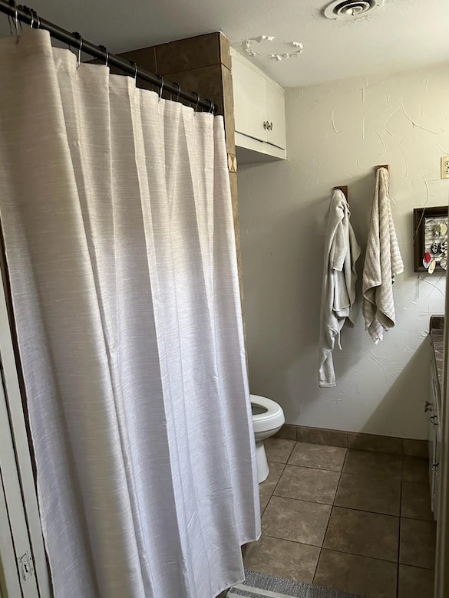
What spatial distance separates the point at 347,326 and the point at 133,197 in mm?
1916

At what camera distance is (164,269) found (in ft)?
4.65

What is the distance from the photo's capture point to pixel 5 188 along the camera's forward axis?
0.99 m

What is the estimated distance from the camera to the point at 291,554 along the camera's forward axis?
6.89ft

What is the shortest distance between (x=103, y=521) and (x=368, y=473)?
79.0 inches

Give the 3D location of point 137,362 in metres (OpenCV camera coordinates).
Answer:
(-0.25, 0.18, 1.31)

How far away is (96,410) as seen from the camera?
3.53ft

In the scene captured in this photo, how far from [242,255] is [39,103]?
2097 mm

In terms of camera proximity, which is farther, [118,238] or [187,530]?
[187,530]

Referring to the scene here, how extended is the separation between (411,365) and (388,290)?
53 centimetres

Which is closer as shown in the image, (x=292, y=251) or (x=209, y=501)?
(x=209, y=501)

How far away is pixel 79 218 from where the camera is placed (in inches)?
40.3

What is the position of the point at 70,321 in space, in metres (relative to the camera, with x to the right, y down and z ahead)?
(-0.35, 0.05, 1.05)

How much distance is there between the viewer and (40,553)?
3.35ft

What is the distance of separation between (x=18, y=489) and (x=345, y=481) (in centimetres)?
212

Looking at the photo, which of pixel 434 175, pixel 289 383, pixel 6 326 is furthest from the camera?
pixel 289 383

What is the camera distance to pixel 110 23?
1.67m

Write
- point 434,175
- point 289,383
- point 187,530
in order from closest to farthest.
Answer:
point 187,530 → point 434,175 → point 289,383

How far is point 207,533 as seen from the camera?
1.71 meters

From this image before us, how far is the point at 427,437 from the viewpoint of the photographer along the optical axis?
8.68ft

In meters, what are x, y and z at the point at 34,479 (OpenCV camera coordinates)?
(-0.43, 0.41, 1.02)

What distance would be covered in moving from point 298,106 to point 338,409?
6.14 feet

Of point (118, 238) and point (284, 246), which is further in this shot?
point (284, 246)
